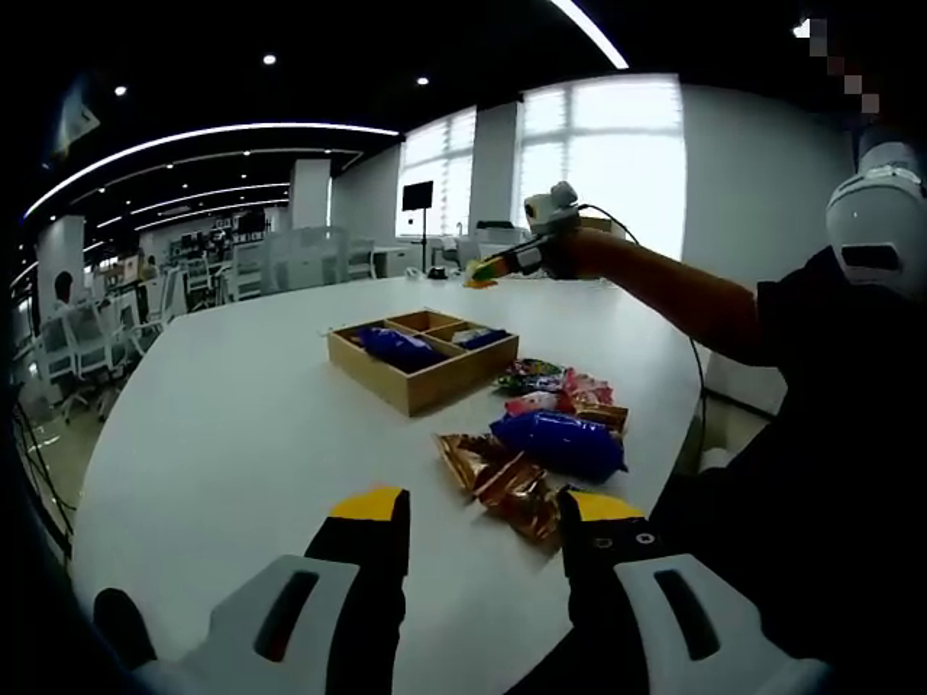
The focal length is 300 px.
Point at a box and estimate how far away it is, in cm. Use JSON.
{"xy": [416, 391], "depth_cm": 30.8}
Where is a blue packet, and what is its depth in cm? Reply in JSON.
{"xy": [568, 445], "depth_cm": 22.8}
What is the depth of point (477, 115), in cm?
280.6
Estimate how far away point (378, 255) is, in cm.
329.8
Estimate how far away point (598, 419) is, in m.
0.294
